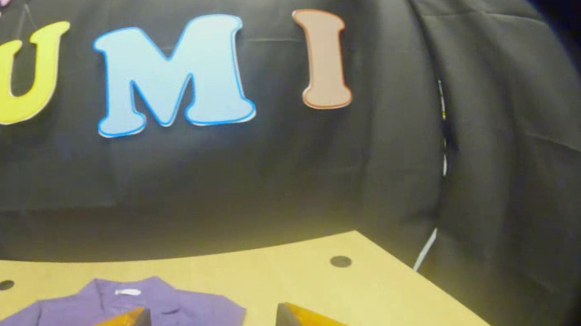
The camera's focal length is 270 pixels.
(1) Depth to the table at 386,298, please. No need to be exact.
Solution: 44 cm from the camera.
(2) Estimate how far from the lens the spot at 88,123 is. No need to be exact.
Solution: Around 47 cm.
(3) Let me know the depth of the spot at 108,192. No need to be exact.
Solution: The camera is 49 cm from the spot at 108,192.
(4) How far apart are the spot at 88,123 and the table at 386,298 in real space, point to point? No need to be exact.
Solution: Approximately 76 cm.
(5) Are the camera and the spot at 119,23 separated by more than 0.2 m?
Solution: yep
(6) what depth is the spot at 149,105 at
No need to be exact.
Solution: The camera is 50 cm from the spot at 149,105.
